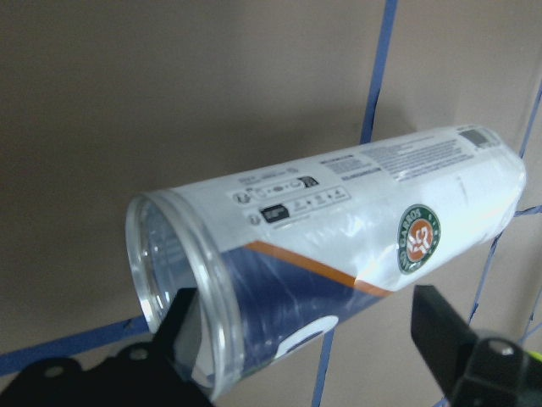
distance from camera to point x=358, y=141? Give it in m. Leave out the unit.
0.233
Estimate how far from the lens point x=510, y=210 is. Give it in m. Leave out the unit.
0.219
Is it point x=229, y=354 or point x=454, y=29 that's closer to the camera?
point x=229, y=354
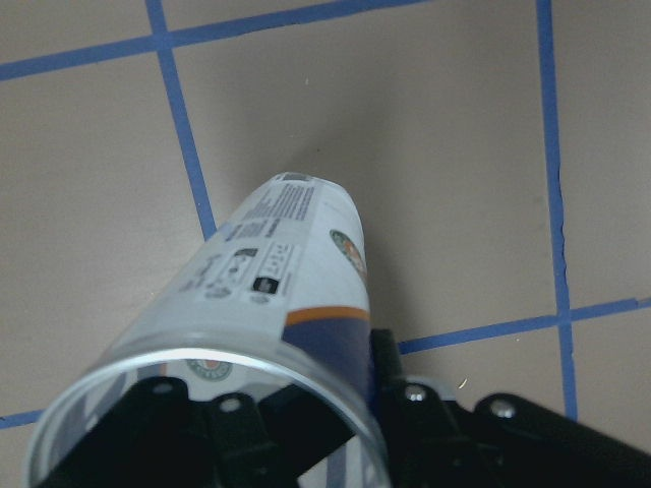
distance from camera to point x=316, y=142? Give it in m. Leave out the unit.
0.316
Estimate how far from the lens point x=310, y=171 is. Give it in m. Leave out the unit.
0.320
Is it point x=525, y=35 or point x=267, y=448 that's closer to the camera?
point x=267, y=448
